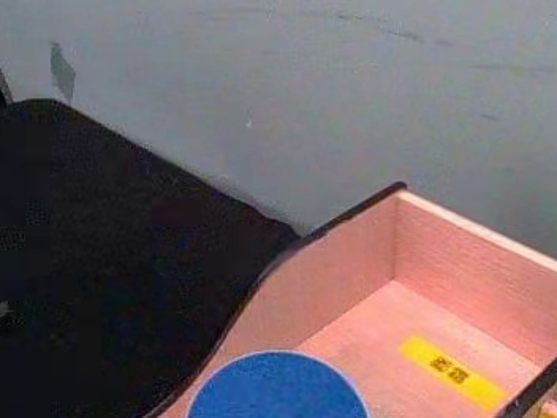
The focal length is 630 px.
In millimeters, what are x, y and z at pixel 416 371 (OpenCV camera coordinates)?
(62, 73, 279)

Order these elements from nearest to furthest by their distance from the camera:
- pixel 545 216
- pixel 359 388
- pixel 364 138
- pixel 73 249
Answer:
pixel 359 388
pixel 545 216
pixel 364 138
pixel 73 249

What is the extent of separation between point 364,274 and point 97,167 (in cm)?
39.7

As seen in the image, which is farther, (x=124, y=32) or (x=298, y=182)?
(x=124, y=32)

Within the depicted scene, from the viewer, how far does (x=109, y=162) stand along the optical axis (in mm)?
634

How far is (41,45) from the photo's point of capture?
739 mm

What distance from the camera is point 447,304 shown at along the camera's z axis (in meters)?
0.305

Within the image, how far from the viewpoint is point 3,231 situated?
0.547 meters

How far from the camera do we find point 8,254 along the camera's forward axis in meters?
0.519

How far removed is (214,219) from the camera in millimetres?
535

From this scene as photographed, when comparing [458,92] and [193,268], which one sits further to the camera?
[193,268]

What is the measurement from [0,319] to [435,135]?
25.7 cm

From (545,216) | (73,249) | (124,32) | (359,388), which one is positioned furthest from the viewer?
(124,32)

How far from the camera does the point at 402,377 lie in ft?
0.905

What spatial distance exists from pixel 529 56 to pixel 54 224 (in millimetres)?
410

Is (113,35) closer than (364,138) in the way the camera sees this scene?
No

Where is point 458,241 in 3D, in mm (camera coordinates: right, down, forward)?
(80, 15, 282)

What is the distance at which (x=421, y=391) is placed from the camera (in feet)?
0.881

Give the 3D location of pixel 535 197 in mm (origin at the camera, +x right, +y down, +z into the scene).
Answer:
(137, -6, 340)

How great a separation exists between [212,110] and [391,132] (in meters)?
0.191

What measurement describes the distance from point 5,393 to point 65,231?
17.9cm

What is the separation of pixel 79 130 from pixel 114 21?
154 millimetres

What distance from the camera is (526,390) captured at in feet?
0.679
